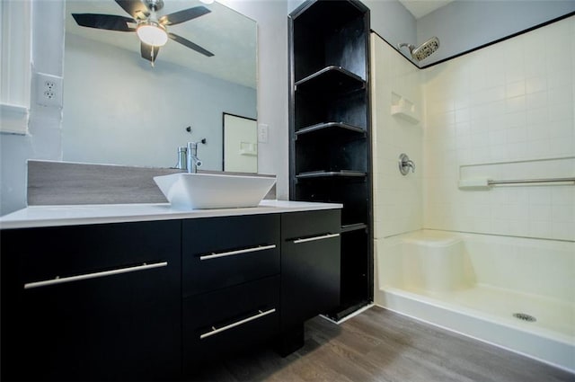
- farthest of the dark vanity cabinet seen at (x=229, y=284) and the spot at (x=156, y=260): dark vanity cabinet seen at (x=229, y=284)
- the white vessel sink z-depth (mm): 1033
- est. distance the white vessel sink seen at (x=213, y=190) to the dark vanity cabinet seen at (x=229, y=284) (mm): 339
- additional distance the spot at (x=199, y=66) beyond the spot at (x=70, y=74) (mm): 336
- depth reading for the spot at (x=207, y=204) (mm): 1055
